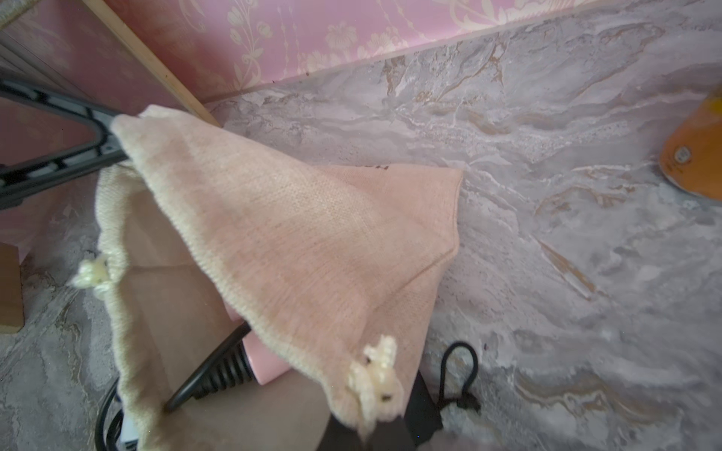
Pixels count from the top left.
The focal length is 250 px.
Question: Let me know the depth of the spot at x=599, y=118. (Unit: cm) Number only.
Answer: 24.5

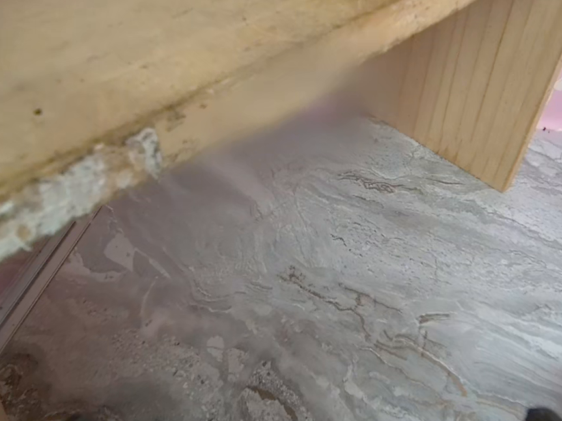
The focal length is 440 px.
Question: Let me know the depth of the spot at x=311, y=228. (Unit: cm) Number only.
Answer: 35.6

